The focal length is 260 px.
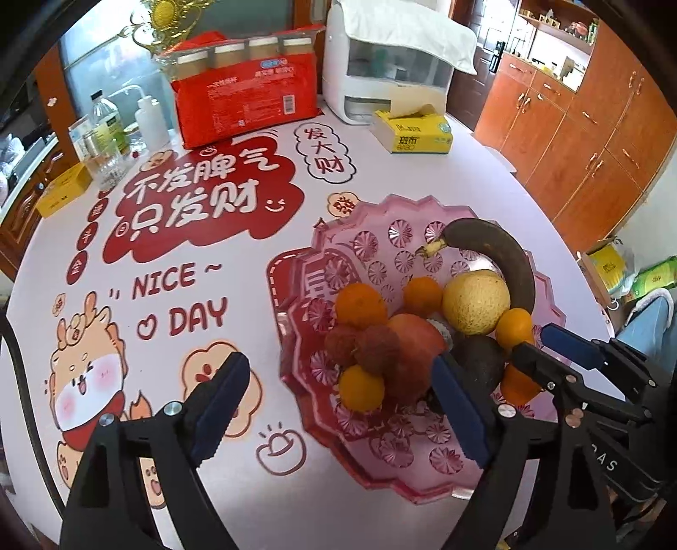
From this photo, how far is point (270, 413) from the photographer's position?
8.07 inches

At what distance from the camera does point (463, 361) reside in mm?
188

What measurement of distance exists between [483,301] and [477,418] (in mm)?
150

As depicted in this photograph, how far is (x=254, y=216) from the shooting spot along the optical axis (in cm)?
31.6

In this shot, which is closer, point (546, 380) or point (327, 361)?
point (546, 380)

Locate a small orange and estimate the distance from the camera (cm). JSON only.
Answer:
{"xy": [361, 388], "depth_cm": 16.5}

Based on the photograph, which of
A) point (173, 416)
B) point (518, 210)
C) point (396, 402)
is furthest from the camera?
point (518, 210)

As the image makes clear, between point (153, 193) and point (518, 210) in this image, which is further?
point (518, 210)

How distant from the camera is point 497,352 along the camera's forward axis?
0.186 m

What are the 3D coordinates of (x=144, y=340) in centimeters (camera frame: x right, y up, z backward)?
(-20.9, -5.8, -22.2)

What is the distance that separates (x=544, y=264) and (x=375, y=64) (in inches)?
18.17

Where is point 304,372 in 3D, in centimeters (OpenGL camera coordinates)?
(-2.2, -5.6, -16.5)

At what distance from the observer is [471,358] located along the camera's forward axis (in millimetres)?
186

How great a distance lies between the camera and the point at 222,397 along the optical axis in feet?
0.271

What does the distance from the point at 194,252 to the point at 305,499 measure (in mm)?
292

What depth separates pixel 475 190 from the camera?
0.391m

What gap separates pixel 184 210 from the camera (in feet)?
1.041

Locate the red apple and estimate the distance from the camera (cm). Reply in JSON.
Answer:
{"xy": [417, 339], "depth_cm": 18.2}

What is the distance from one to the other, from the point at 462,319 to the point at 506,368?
6.1 cm

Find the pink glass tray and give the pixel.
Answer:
[427, 478]
